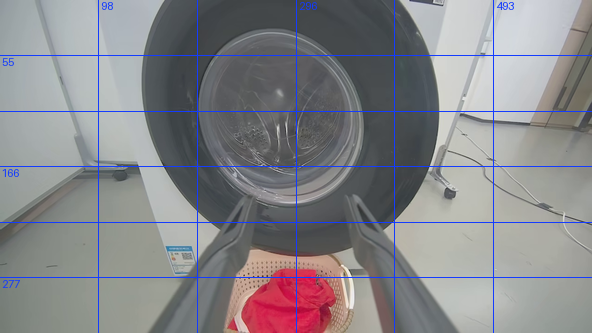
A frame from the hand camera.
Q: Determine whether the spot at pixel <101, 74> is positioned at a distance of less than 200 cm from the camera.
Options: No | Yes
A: Yes
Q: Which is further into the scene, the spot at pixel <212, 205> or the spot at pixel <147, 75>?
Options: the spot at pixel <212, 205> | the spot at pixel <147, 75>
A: the spot at pixel <212, 205>
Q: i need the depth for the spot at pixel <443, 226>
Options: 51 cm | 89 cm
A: 89 cm
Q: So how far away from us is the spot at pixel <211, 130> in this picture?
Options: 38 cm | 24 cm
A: 38 cm
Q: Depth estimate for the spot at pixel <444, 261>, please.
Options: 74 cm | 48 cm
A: 74 cm
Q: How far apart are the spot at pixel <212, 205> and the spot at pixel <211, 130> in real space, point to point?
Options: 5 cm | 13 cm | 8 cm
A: 13 cm
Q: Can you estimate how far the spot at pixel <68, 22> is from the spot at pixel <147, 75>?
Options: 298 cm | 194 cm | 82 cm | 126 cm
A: 82 cm
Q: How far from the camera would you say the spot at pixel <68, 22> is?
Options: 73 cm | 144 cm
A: 73 cm
